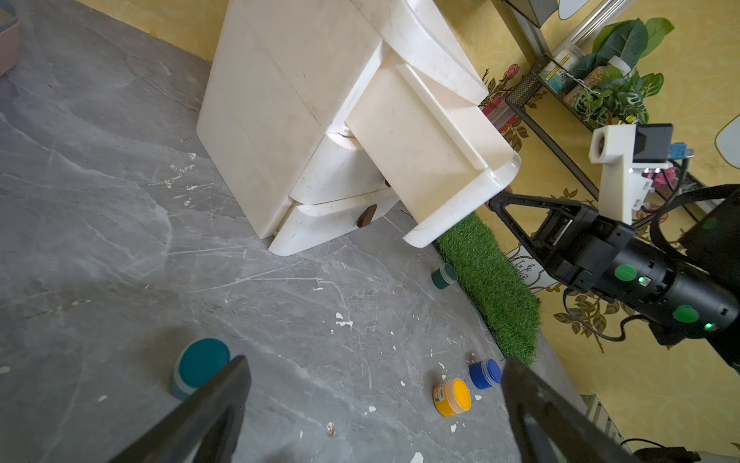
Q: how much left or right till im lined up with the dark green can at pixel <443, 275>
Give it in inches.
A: 5 in to the right to line up with the dark green can at pixel <443, 275>.
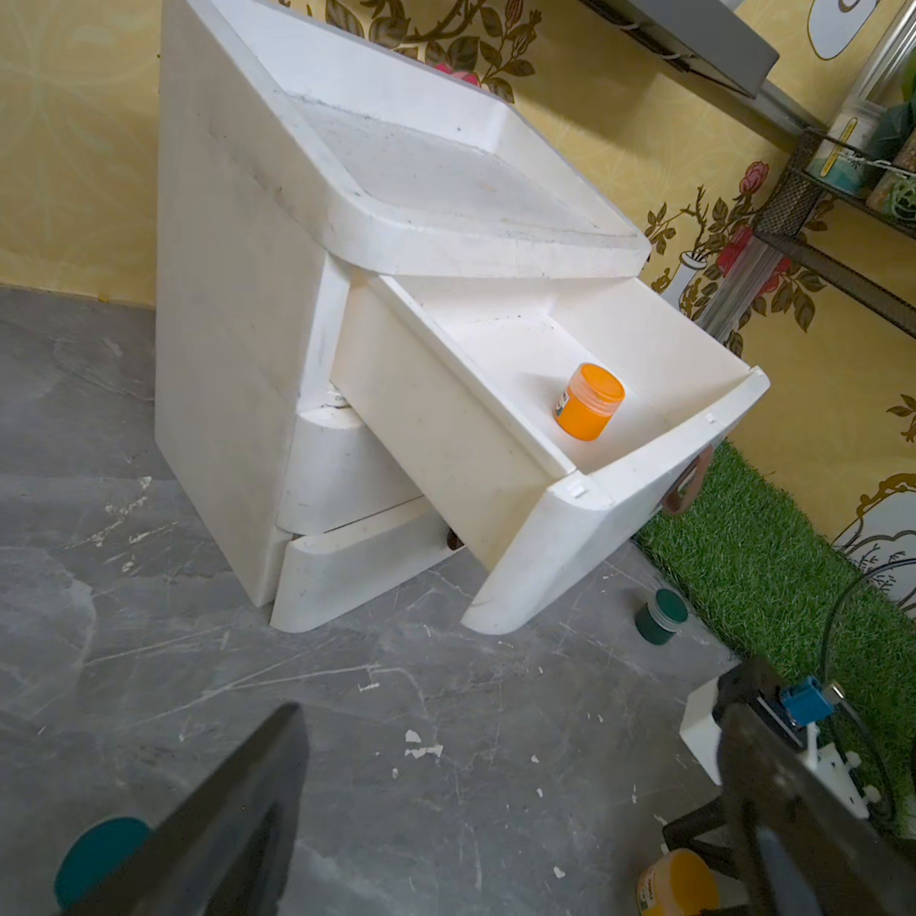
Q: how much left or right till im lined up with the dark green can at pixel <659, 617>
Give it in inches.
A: 5 in to the right to line up with the dark green can at pixel <659, 617>.
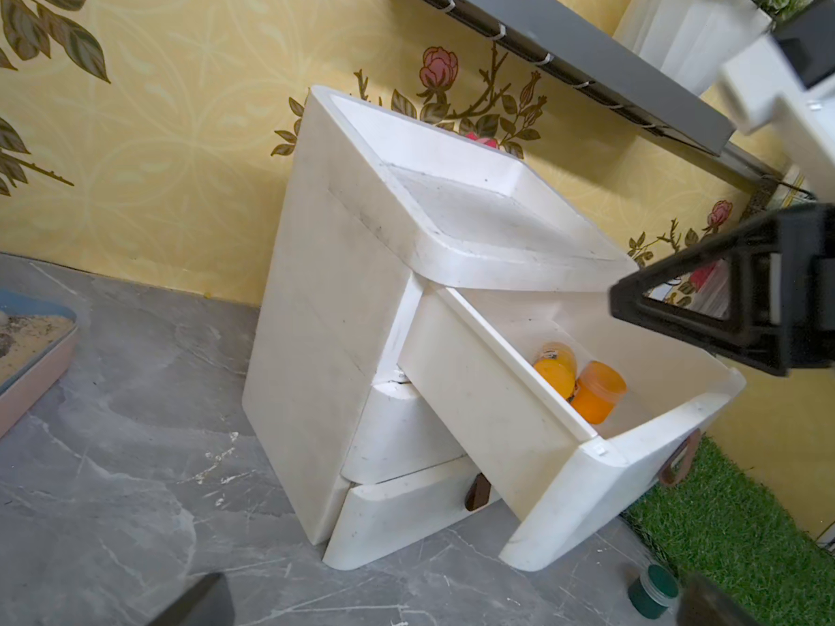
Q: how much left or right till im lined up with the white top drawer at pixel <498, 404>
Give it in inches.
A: 1 in to the right to line up with the white top drawer at pixel <498, 404>.
